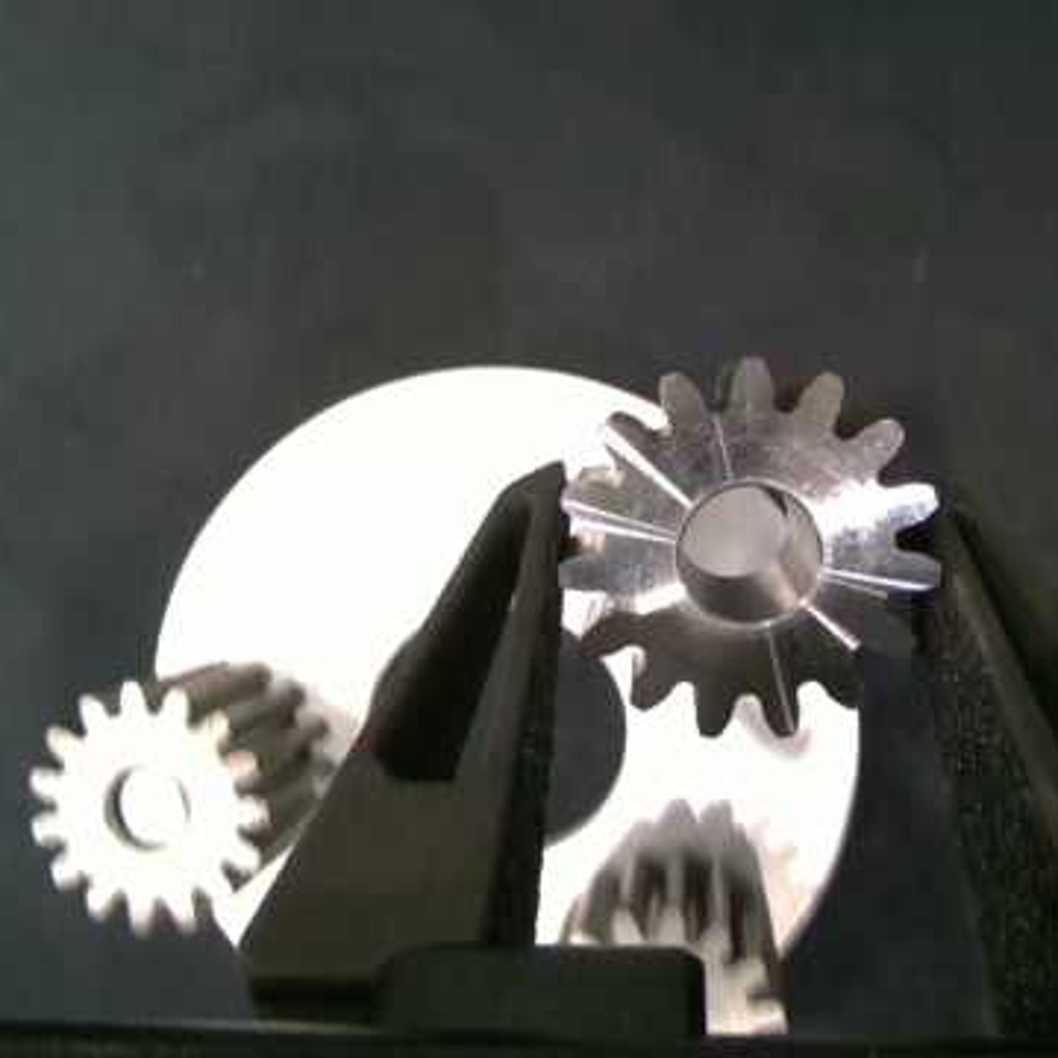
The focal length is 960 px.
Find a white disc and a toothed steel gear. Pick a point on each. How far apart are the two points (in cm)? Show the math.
White disc: at (342, 527), depth ≈ 18.3 cm
Toothed steel gear: at (742, 518), depth ≈ 10.5 cm
Gap in the image plane ≈ 6.9 cm
Depth gap = 18.3 - 10.5 = 7.8 cm
Straight-line distance = √(gap in the image plane² + depth gap²) = √(6.9² + 7.8²) = 10.4 cm
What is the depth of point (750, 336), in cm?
18.2
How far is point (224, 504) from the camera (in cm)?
18.4
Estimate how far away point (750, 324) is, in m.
0.182
